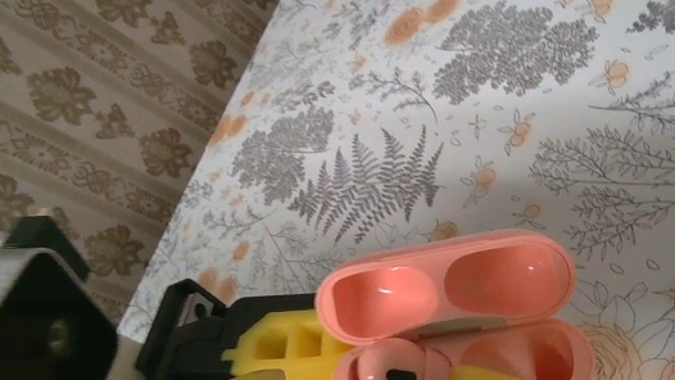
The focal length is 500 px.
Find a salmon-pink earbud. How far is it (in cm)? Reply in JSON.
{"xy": [390, 367], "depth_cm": 11.3}
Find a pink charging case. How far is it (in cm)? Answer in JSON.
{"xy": [474, 299], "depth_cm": 11.8}
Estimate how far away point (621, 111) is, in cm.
27.2
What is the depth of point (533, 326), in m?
0.116
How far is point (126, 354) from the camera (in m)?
0.157
